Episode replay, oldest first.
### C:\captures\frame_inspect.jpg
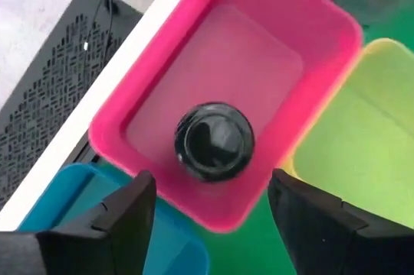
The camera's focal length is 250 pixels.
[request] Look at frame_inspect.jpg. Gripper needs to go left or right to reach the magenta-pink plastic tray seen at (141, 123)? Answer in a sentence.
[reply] Relative to the end effector, the magenta-pink plastic tray seen at (141, 123) falls on the left.
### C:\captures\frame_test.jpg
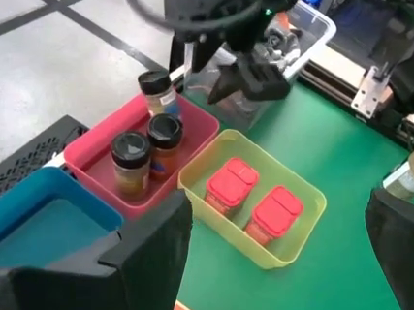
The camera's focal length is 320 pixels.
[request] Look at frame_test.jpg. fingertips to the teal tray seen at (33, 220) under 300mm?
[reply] No.
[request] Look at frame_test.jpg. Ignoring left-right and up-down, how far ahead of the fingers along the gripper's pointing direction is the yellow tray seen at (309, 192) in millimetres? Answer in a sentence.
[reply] For the fingertips to be even with the yellow tray seen at (309, 192), the arm must advance 320mm.
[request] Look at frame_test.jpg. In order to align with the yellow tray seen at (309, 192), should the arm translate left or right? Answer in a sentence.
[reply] The yellow tray seen at (309, 192) is positioned to the gripper's right.
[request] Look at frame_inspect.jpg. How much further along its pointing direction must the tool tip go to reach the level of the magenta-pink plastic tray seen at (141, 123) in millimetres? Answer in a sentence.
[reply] Projected onto the approach axis, the distance from the fingertips to the magenta-pink plastic tray seen at (141, 123) comes to 130mm.
